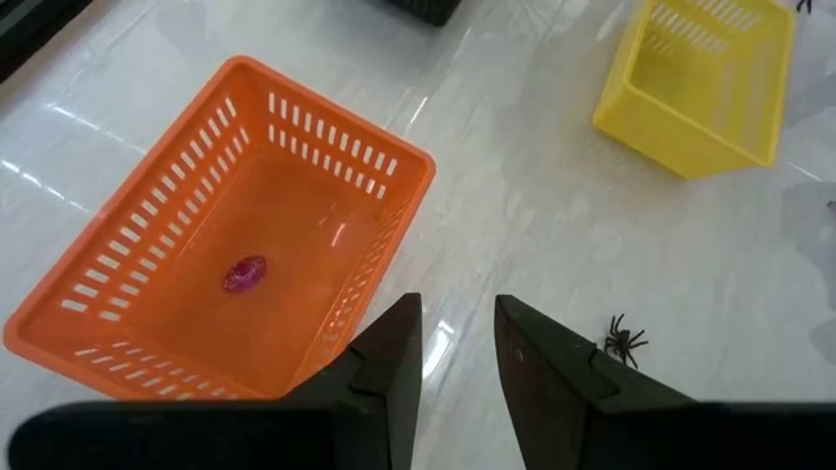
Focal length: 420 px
need to line the fingers up with the black spider at (x=619, y=341), which way, left or right?

right

Which side of the fingers is the orange basket at (x=199, y=302) on, and how far over? Roughly is fine.

left 13 cm

Should the jaws be shifted right to match up with the yellow basket at (x=692, y=98)?

yes

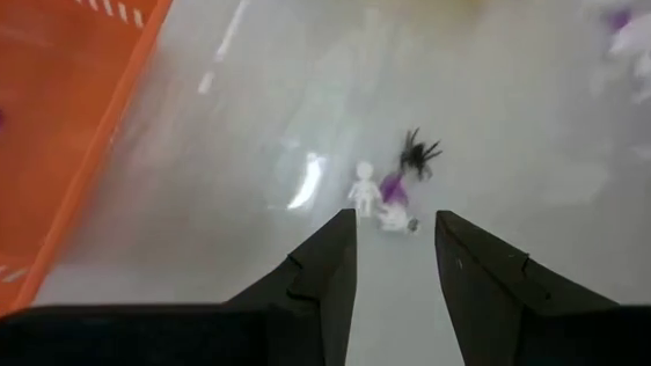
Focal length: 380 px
need to line the fingers up with the orange basket at (x=80, y=0), which way, left or right?

left

Which side of the fingers is the black spider at (x=418, y=155) on, and how far over? Roughly is fine.

right 3 cm

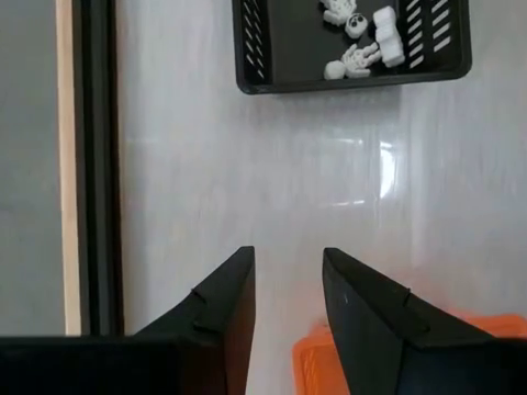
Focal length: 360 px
need to line the fingers up with the orange basket at (x=318, y=376), which way, left or right?

right

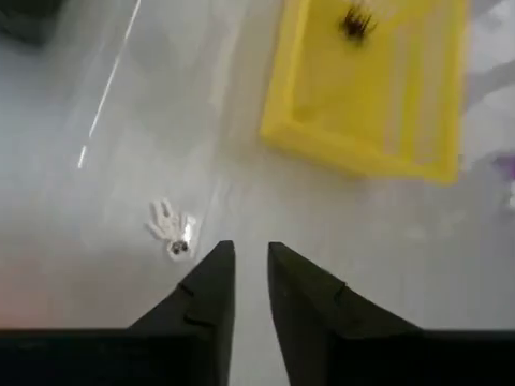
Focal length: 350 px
need to line the fingers up with the yellow basket at (x=362, y=113), which way, left or right?

right

